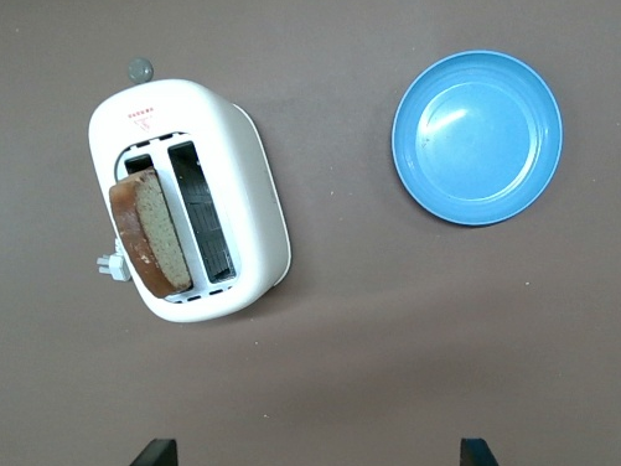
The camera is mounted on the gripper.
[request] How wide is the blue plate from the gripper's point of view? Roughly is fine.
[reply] Roughly 20 cm.
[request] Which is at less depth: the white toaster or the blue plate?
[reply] It looks like the white toaster is nearer.
